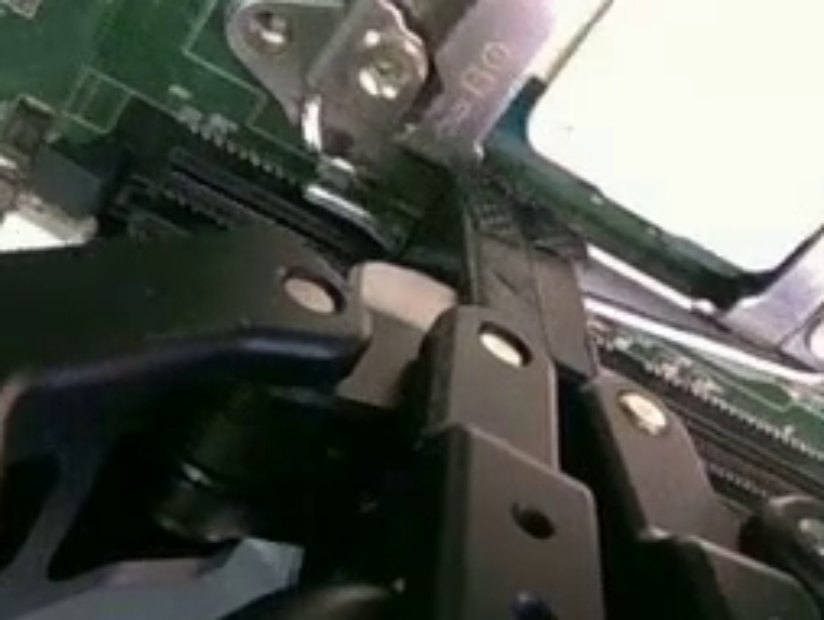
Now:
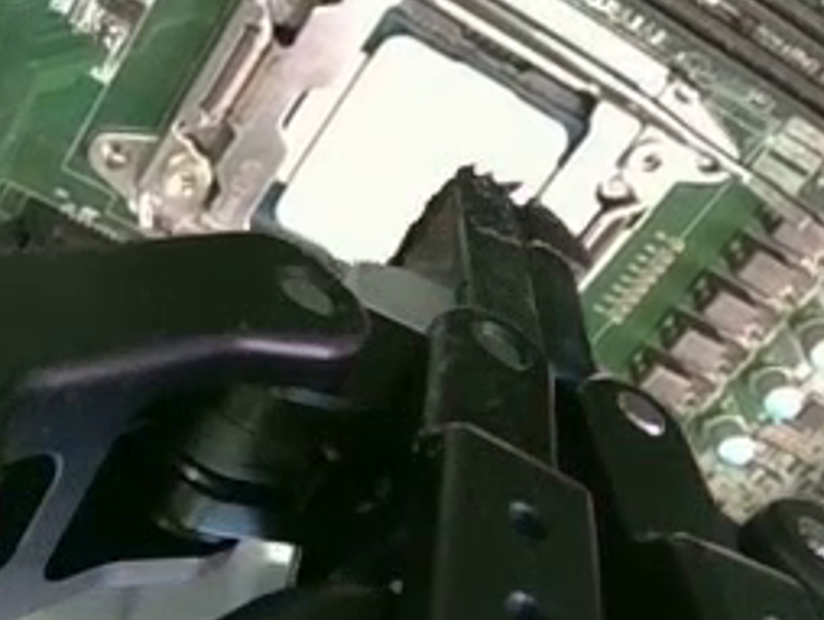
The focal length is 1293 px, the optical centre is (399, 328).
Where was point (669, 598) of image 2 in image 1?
on the gripper
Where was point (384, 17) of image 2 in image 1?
out of view
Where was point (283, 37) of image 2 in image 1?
out of view
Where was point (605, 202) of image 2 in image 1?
out of view
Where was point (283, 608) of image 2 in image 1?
on the gripper
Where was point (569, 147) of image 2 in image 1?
out of view
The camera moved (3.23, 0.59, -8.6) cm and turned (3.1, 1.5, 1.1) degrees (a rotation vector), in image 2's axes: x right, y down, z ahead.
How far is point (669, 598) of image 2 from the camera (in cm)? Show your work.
Same point in image 1: it moves with the camera, so can't triangulate
Depth by eye ~ 9.7 cm
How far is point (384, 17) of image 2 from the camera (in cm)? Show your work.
Same point in image 1: out of view, so can't triangulate
Depth by eye ~ 21.5 cm
